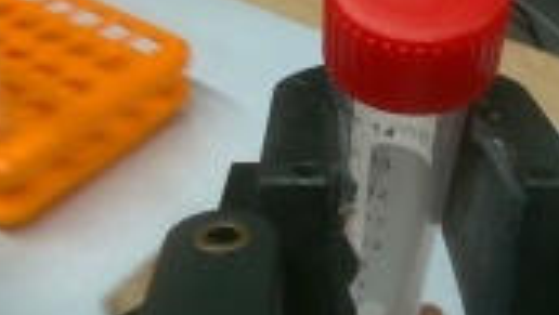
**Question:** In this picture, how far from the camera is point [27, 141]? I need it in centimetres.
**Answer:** 31.2 centimetres

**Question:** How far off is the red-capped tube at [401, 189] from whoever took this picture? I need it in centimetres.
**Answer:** 8.4 centimetres

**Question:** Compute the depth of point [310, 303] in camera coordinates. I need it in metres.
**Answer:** 0.084 metres

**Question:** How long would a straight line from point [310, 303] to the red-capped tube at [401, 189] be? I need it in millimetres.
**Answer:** 17 millimetres

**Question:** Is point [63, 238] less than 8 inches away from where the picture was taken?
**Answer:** No

